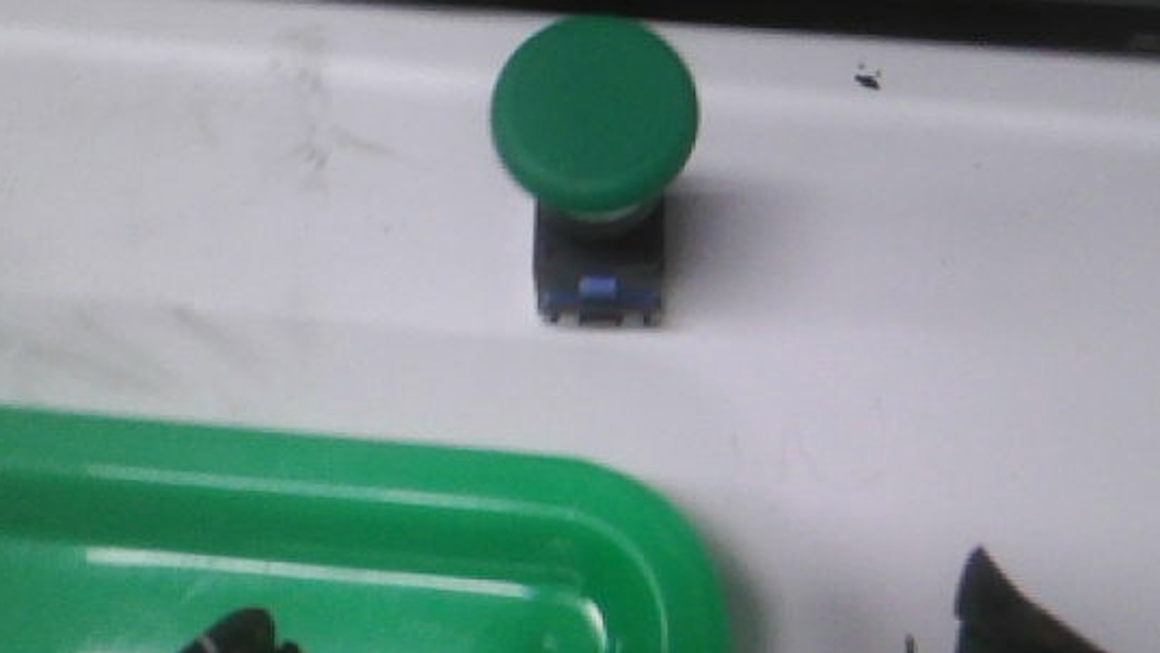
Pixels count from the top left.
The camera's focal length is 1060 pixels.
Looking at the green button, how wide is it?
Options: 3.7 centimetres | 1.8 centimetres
3.7 centimetres
